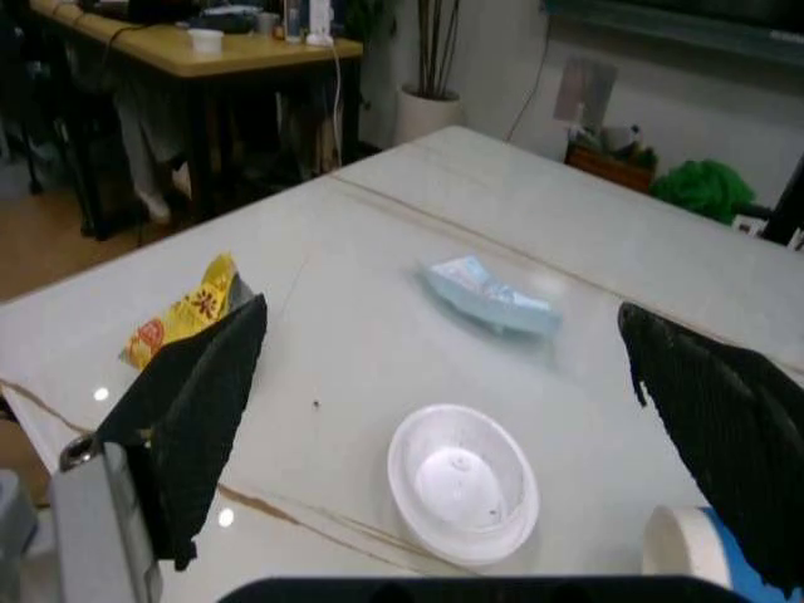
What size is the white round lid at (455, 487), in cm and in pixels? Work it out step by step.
Real span ≈ 8.7 cm
Opposite edges: (408, 526), (514, 441)
Span in the image = sqrt((514 - 408)^2 + (526 - 441)^2) = 136 px
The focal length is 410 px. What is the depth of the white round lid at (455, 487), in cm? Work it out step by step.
Depth = focal length * real span / span in the image = 410 * 8.7 / 136 = 26.2 cm
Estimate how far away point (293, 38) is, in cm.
146.4
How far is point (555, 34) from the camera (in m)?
2.122
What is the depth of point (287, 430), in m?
0.279
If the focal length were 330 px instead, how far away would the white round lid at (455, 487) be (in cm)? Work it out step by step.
Depth = focal length * real span / span in the image = 330 * 8.7 / 136 = 21.1 cm
